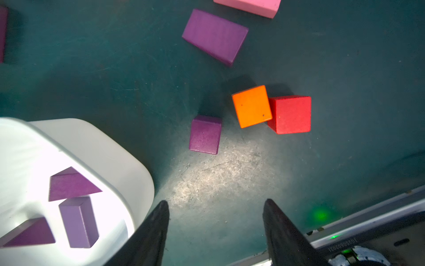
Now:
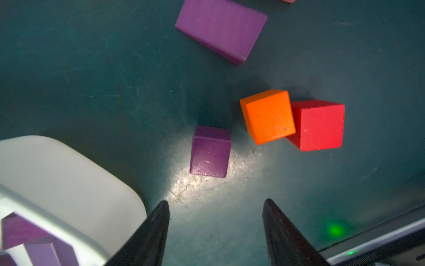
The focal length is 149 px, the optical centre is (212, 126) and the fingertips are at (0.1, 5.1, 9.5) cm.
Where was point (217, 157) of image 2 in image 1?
[210, 136]
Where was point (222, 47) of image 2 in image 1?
[216, 52]
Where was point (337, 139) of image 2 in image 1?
[306, 125]
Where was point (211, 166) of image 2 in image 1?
[205, 144]
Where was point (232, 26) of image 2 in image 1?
[223, 37]
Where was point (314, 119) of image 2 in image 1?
[286, 108]
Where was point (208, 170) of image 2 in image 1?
[203, 147]
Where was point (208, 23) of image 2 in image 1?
[206, 34]
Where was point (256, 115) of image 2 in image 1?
[240, 103]
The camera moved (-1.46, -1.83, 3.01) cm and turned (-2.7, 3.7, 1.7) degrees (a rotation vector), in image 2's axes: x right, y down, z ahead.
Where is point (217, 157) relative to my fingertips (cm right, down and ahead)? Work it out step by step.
Same point in image 1: (210, 136)
Lens distortion: small
Corrected for the turn = (210, 136) rotated by (2.7, -3.7, -1.7) degrees = (201, 129)
Parallax in y = 129 − 157 = -28 px
Pixels from centre = 129 − 126 = 3 px
Depth = (focal length × move down − pixels from centre × move ahead) / parallax = (149 × (-1.83) − 3 × 3.01) / (-28) = (-272.67 − 9.03) / (-28) = -281.7 / (-28) = 10.1 cm
Right of the camera ≈ 0.4 cm
Down from the camera ≈ 1.9 cm
From the fingertips = (right, down, depth) − fingertips = (0.4, 1.9, 10.1) − (0.1, 5.1, 9.5) = (0.3, -3.2, 0.6) cm
If I closed now, would that point be between the fingertips? no
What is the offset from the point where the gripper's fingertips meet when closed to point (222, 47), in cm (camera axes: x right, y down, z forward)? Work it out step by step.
Same point in image 1: (216, 52)
Lens distortion: small
Corrected for the turn = (216, 52) rotated by (2.7, -3.7, -1.7) degrees = (204, 43)
Parallax in x = 204 − 222 = -18 px
Pixels from centre = 204 − 212 = -8 px
Depth = (focal length × move right − pixels from centre × move ahead) / parallax = (149 × (-1.46) − (-8) × 3.01) / (-18) = (-217.54 − (-24.08)) / (-18) = -193.46 / (-18) = 10.7 cm
Right of the camera ≈ 0.7 cm
Down from the camera ≈ -5.3 cm
From the fingertips = (right, down, depth) − fingertips = (0.7, -5.3, 10.7) − (0.1, 5.1, 9.5) = (0.6, -10.4, 1.2) cm
If I closed now, would that point be between the fingertips? no
